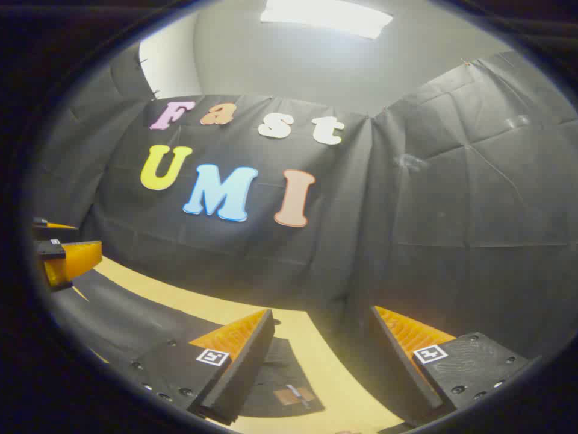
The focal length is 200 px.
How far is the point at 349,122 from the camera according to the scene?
122.6 centimetres

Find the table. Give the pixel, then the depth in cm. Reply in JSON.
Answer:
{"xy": [309, 349], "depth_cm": 37.2}

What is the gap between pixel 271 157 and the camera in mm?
1058

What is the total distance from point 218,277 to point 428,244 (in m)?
0.91

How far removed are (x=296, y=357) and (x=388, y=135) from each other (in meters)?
1.26

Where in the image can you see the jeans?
(134, 314)

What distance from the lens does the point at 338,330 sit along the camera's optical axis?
82.7 cm

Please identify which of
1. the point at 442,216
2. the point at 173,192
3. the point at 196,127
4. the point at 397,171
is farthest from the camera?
the point at 196,127

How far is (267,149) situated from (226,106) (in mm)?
651

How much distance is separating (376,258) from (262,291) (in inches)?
22.30

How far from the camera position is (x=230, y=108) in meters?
1.20

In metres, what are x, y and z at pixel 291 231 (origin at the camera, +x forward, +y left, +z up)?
(0.968, -0.013, -0.081)

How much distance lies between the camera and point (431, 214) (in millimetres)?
525

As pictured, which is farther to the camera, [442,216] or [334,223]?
[334,223]

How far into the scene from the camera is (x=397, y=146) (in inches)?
32.66

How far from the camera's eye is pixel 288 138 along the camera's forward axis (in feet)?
3.69

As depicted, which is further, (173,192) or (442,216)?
(173,192)

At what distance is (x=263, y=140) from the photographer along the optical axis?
1.10 meters

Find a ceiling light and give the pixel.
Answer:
(327, 18)

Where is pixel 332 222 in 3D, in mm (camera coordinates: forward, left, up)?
(982, -226, -30)
